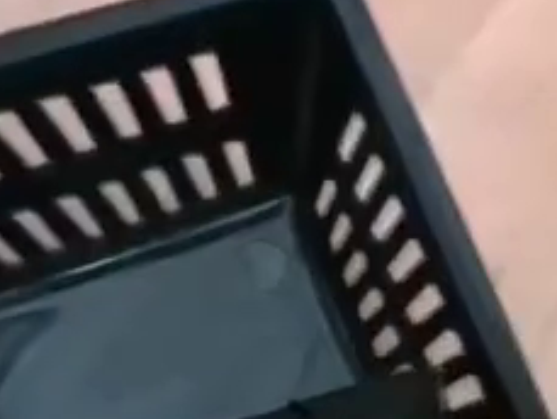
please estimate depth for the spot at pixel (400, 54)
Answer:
18.5 cm from the camera.
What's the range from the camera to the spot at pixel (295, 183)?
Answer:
The camera is 16.5 cm from the spot at pixel (295, 183).
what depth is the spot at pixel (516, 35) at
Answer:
I'd say 18.8 cm.
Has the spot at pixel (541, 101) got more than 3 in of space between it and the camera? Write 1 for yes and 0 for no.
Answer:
1
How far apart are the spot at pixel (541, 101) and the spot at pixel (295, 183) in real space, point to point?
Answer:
It's about 6.3 cm.
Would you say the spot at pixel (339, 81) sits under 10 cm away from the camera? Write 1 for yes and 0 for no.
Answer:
0
